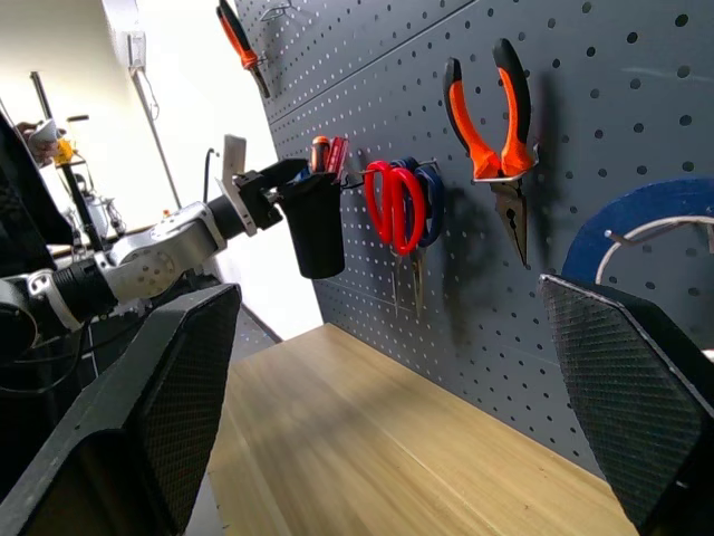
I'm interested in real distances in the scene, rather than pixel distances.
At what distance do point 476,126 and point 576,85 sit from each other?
87 mm

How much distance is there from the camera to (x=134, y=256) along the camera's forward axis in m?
0.414

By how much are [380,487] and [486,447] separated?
0.362 feet

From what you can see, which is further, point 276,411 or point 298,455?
point 276,411

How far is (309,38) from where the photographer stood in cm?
54.1

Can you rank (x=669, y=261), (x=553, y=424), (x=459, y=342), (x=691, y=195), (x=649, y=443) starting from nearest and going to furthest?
(x=649, y=443), (x=691, y=195), (x=669, y=261), (x=553, y=424), (x=459, y=342)

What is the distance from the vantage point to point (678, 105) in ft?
0.716

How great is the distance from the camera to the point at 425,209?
39.6 cm

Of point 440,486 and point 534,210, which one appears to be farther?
point 440,486

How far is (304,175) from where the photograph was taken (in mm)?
501

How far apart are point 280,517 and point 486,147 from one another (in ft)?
1.260

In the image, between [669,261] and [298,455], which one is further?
[298,455]

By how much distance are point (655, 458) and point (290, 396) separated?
606 millimetres

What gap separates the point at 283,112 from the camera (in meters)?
0.693

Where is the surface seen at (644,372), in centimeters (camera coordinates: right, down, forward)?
(4.6, 1.6, 6.8)

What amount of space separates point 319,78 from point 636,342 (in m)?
0.546

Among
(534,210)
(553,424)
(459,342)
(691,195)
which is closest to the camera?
(691,195)

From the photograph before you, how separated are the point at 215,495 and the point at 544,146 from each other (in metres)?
0.470

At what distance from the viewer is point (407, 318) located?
1.843ft

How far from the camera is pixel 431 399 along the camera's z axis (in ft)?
1.743

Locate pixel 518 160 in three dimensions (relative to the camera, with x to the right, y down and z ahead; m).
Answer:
(0.111, -0.071, 0.291)

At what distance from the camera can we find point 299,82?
0.604 metres

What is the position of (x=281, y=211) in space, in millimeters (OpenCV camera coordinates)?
(-78, -62, 489)
